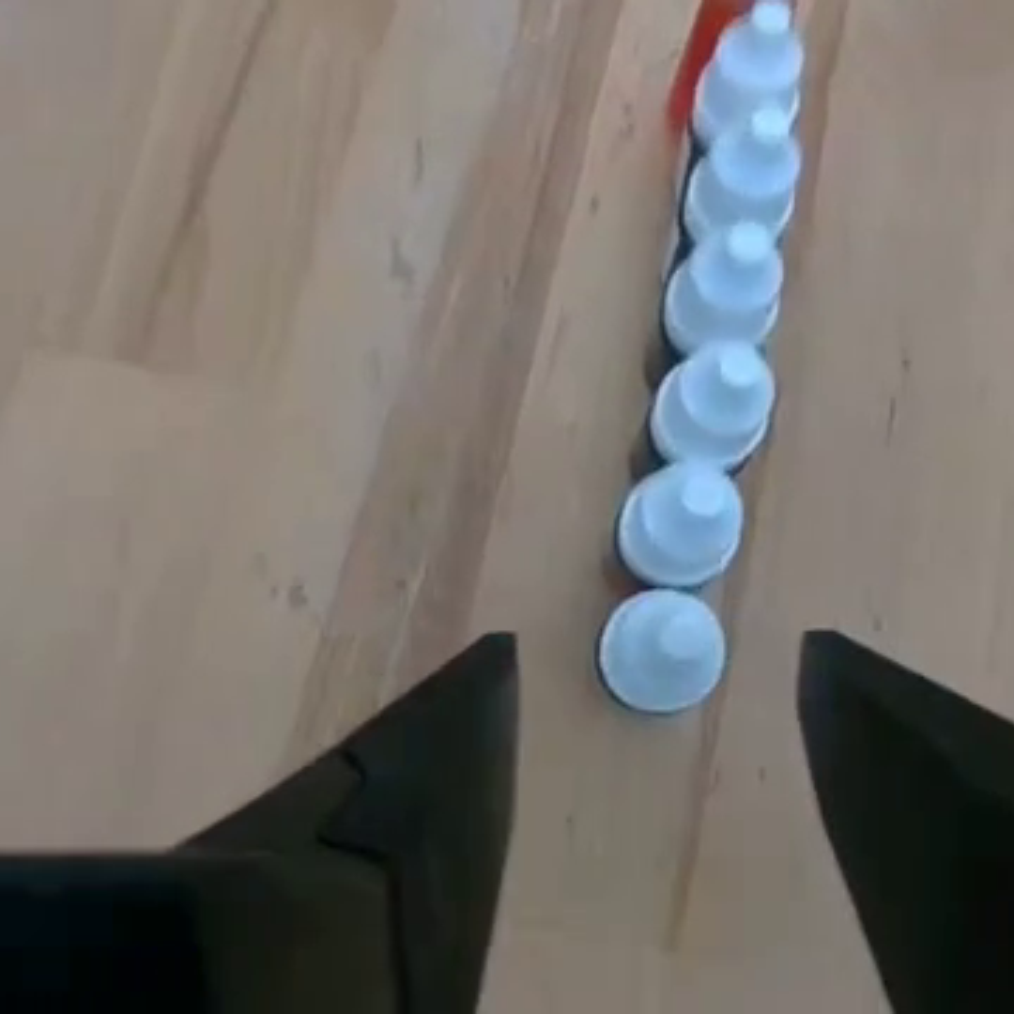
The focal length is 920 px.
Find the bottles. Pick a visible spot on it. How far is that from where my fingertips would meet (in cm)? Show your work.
Where the fingertips would meet: pixel (656, 666), depth ≈ 10.9 cm
Bottles: pixel (708, 367), depth ≈ 13.0 cm
Forward = object depth − fingertip depth = 13.0 − 10.9 = 2.1 cm
Right of the fingertips ≈ 0.9 cm
Down from the fingertips ≈ -3.9 cm
Straight-line distance = √(forward² + right² + down²) = √(2.1² + 0.9² + (-3.9)²) = 4.5 cm
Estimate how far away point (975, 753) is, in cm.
7.3
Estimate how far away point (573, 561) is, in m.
0.165
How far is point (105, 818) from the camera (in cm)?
15.2
